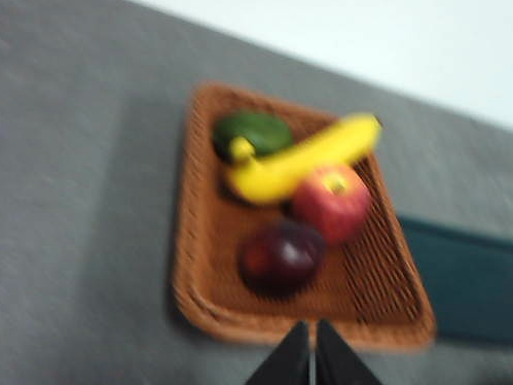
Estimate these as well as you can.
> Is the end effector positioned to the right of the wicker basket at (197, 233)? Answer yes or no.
Yes
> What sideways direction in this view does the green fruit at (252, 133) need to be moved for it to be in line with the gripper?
Right
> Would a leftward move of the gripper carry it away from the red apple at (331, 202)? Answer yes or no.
Yes
